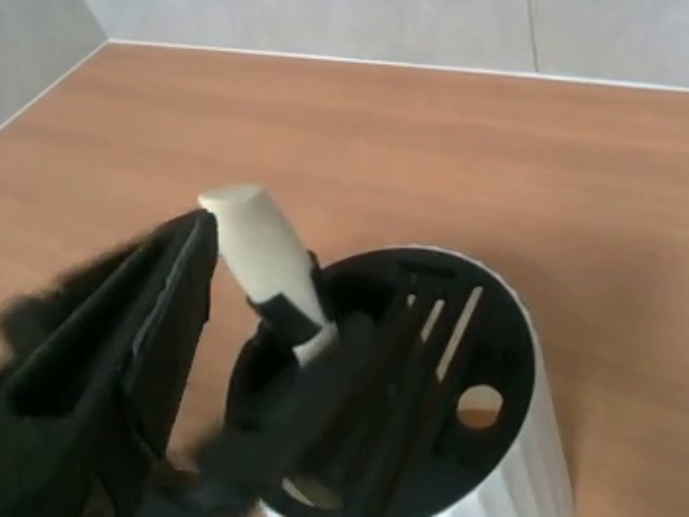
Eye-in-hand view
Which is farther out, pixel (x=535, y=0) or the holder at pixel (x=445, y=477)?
pixel (x=535, y=0)
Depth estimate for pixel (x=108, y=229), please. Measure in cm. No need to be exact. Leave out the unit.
82
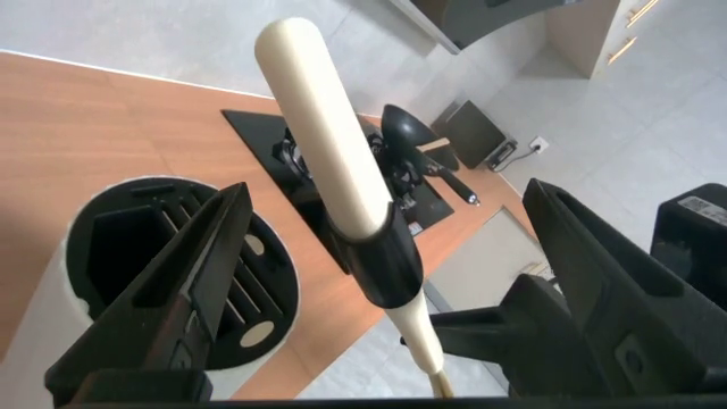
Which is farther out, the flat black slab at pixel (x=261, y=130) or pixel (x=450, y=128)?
pixel (x=450, y=128)
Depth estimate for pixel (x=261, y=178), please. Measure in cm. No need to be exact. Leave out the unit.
61
